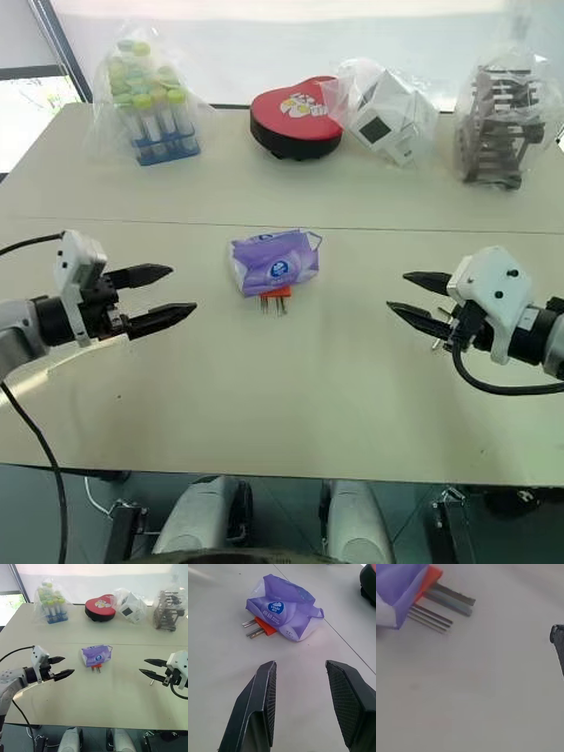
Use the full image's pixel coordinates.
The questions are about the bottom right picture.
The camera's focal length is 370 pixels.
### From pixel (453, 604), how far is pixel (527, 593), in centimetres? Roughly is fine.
6

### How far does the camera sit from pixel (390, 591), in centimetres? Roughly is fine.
19

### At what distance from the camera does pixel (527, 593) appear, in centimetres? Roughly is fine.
27

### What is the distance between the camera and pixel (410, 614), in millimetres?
226

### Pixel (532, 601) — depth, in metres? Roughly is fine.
0.27

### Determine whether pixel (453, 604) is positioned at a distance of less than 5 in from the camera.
No

